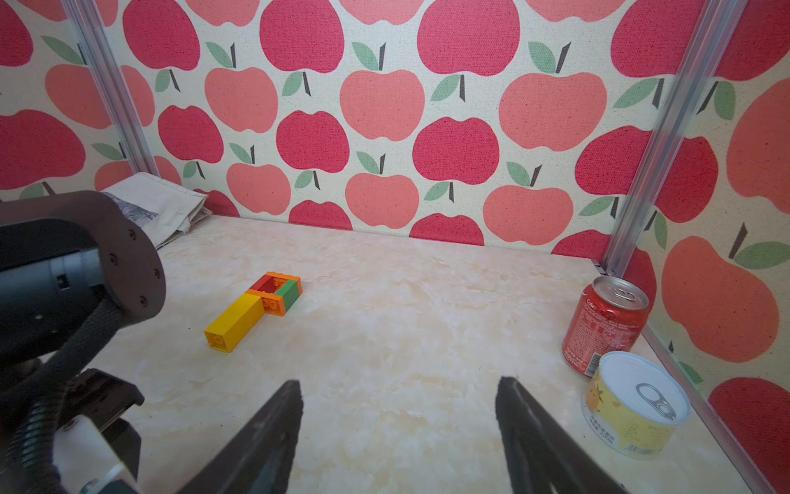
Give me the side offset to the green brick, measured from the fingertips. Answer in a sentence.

The left/right displacement of the green brick relative to the tool tip is 7 inches to the left.

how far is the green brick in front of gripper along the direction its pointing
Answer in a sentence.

Counting only the direction the gripper points, the green brick is ahead of the jaw tips by 12 inches.

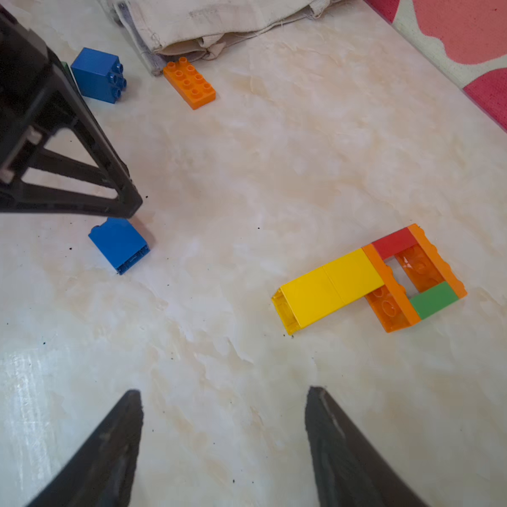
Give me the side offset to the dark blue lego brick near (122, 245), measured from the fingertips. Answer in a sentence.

The left/right displacement of the dark blue lego brick near (122, 245) relative to the tool tip is 3 inches to the left.

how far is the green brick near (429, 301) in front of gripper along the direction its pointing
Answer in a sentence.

Counting only the direction the gripper points, the green brick near (429, 301) is ahead of the jaw tips by 5 inches.

